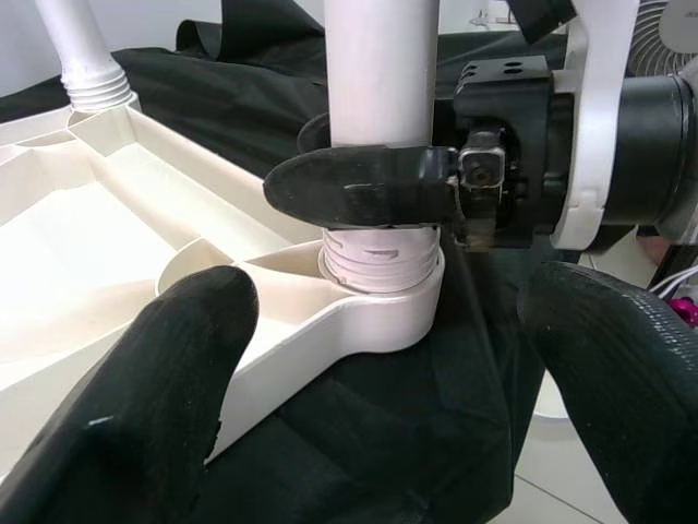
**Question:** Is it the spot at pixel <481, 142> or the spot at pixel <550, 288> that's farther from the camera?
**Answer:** spot at pixel <481, 142>

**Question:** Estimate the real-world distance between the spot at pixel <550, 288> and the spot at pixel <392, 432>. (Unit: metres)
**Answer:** 0.097

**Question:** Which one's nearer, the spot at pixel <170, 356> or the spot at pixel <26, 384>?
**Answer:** spot at pixel <170, 356>

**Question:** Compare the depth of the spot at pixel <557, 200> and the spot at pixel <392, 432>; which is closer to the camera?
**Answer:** spot at pixel <557, 200>

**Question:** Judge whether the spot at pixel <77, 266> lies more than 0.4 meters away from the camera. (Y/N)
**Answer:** N

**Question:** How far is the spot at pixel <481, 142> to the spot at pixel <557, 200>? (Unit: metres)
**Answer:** 0.030

